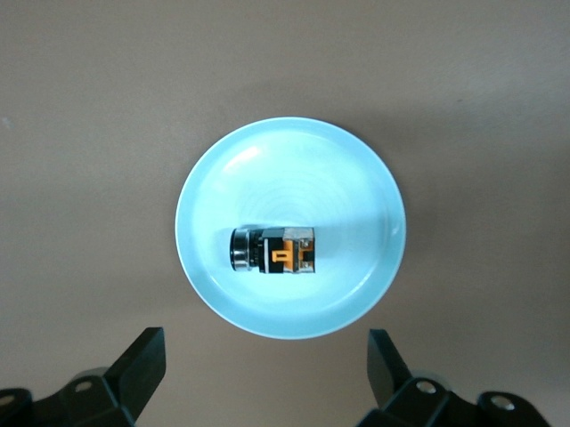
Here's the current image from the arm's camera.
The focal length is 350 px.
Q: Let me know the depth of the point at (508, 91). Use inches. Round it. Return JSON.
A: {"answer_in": 11}
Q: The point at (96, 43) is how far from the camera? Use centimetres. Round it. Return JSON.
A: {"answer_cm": 27}
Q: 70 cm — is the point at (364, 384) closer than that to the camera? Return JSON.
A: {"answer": true}
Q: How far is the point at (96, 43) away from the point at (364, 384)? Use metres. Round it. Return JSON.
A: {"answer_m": 0.38}
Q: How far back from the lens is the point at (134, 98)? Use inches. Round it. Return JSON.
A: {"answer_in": 11}
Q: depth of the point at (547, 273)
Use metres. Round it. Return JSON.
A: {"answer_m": 0.30}
